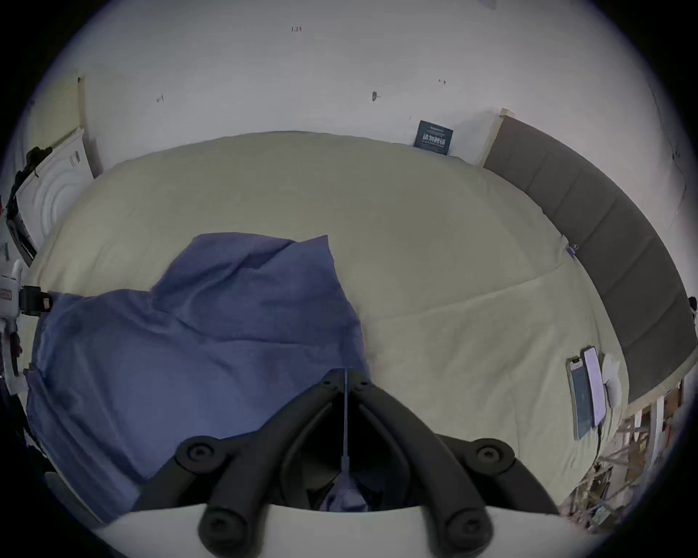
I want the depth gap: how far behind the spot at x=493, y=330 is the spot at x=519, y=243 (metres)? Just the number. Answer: 0.130
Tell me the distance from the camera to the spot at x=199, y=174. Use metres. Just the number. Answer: 0.362
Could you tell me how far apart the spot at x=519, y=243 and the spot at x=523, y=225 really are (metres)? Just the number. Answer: 0.118
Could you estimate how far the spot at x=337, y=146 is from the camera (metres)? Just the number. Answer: 0.552
